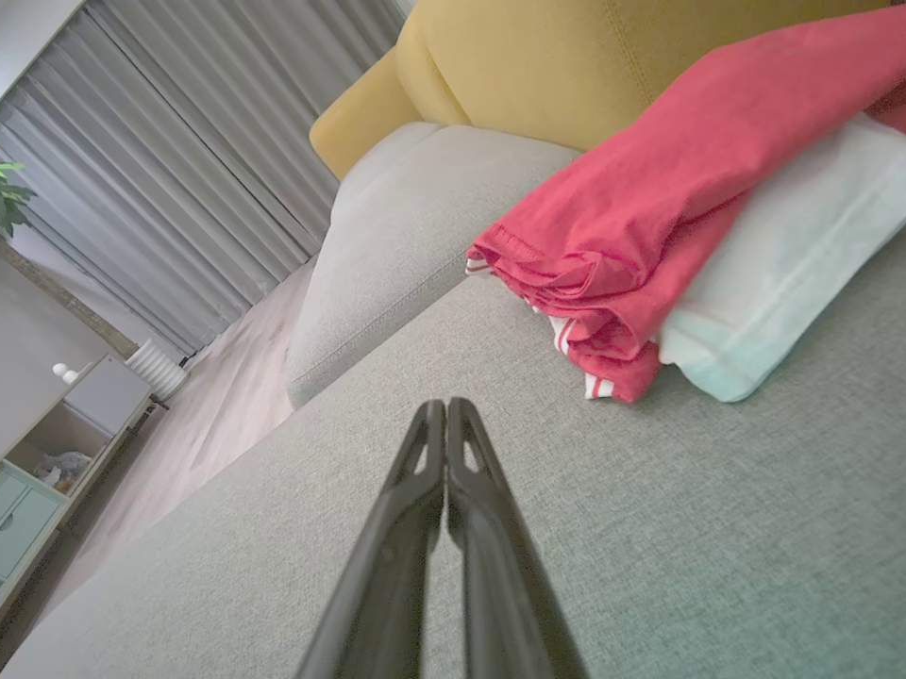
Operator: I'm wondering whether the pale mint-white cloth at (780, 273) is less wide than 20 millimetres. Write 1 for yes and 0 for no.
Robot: 0
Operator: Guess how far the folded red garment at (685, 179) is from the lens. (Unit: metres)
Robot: Relative to the camera, the folded red garment at (685, 179) sits at a depth of 0.188 metres.
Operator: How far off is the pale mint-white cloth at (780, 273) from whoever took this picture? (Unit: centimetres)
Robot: The distance between the lens and the pale mint-white cloth at (780, 273) is 17.5 centimetres.
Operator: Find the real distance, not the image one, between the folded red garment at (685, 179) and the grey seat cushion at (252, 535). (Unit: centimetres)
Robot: The direct distance between the folded red garment at (685, 179) and the grey seat cushion at (252, 535) works out to 31.8 centimetres.
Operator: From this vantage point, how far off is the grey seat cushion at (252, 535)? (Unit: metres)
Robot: Measured from the camera, the grey seat cushion at (252, 535) is 0.310 metres away.
